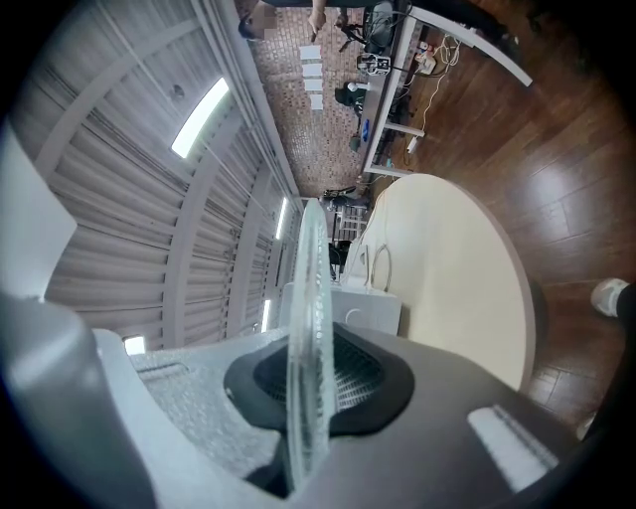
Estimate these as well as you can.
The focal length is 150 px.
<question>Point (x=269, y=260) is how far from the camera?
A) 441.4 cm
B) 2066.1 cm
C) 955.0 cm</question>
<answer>A</answer>
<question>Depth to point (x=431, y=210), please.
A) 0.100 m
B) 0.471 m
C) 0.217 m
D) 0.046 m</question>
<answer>C</answer>
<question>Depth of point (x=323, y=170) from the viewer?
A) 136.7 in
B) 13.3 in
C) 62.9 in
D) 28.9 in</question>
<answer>A</answer>
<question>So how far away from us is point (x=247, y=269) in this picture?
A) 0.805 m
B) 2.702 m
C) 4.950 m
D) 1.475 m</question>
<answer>B</answer>
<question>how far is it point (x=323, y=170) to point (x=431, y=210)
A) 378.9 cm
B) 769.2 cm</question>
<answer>A</answer>
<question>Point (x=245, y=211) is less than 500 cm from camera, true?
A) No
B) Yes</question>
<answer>B</answer>
